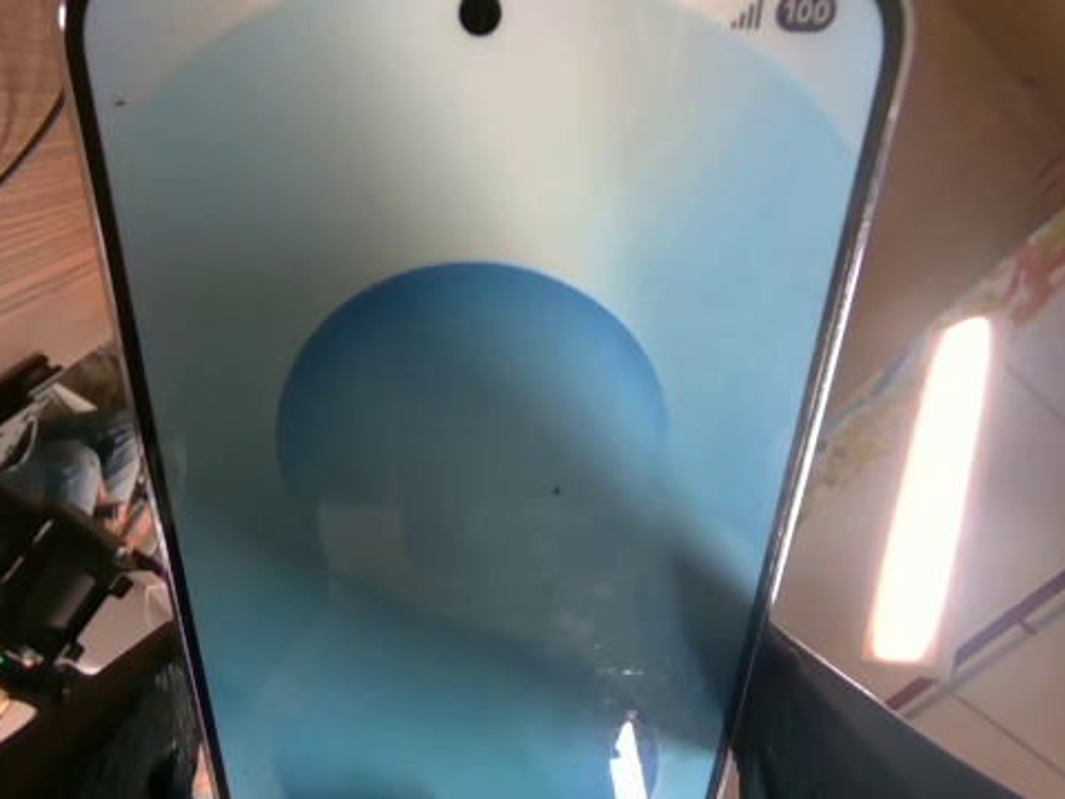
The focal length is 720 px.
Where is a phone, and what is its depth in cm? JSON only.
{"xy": [482, 214], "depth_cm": 6.8}
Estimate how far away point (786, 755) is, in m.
0.07
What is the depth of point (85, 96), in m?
0.07
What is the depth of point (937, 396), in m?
2.77
